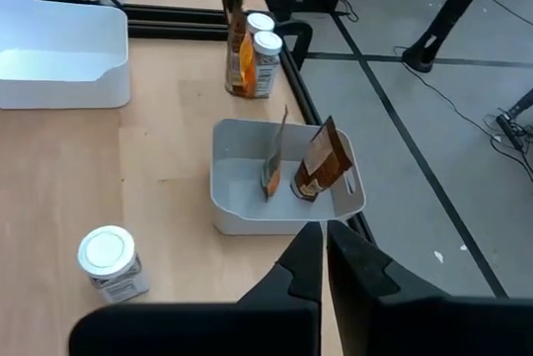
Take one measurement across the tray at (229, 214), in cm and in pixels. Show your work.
Physical span ≈ 15.1 cm
Opposite edges: (287, 124), (287, 233)
Span in the image = 233 − 124 = 109 px
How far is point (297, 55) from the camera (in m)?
0.725
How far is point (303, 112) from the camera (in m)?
0.571
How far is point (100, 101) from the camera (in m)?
0.462
